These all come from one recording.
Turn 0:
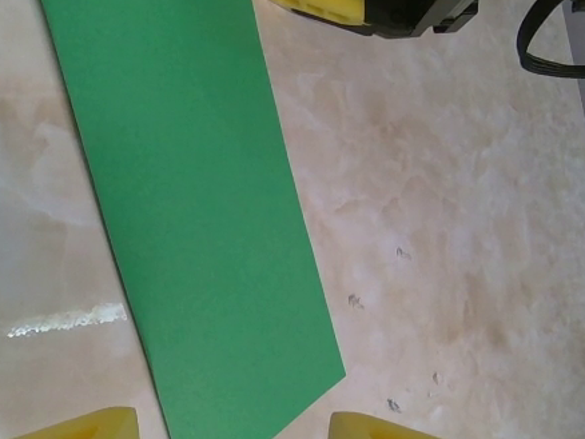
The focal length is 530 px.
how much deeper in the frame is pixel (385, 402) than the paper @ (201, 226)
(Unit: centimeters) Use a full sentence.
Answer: Relative to the paper @ (201, 226), pixel (385, 402) is further back by 6.4 cm.
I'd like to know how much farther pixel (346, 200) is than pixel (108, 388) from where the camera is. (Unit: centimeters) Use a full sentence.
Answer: The distance from the camera to pixel (346, 200) minus the distance to pixel (108, 388) comes out to 11.0 cm.
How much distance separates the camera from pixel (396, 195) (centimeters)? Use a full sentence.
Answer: Pixel (396, 195) sits 29.6 cm from the camera.
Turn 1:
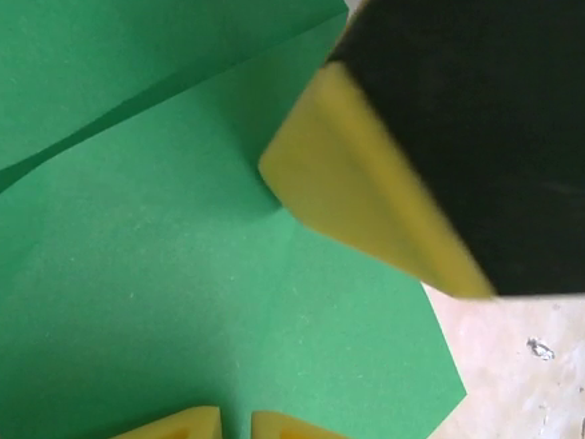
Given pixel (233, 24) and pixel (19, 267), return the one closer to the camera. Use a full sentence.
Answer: Pixel (233, 24) and pixel (19, 267) differ in depth, and the closer of them is pixel (19, 267).
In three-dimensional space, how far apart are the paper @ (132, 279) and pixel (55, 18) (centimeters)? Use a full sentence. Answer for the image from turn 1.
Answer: distance from the paper @ (132, 279) to pixel (55, 18) is roughly 4.5 cm
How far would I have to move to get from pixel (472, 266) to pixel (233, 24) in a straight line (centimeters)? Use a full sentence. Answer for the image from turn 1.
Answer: The real-world distance between pixel (472, 266) and pixel (233, 24) is approximately 7.0 cm.
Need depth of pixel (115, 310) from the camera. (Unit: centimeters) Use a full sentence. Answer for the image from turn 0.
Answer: Along the camera's viewing axis, pixel (115, 310) is 15.8 cm out.
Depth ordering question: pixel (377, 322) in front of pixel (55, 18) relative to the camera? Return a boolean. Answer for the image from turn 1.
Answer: False
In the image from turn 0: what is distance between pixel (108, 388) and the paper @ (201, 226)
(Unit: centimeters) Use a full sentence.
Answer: From pixel (108, 388) to the paper @ (201, 226) it is 6.6 cm.
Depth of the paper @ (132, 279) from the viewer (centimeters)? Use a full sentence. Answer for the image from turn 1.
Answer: In camera coordinates, the paper @ (132, 279) has a depth of 8.6 cm.
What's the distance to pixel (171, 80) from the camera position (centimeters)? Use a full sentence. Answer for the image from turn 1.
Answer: The camera depth at pixel (171, 80) is 9.5 cm.
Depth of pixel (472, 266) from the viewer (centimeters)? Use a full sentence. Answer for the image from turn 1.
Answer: Pixel (472, 266) sits 6.0 cm from the camera.
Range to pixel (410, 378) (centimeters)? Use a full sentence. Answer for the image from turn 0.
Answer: Pixel (410, 378) lies at roughly 27.4 cm from the camera.
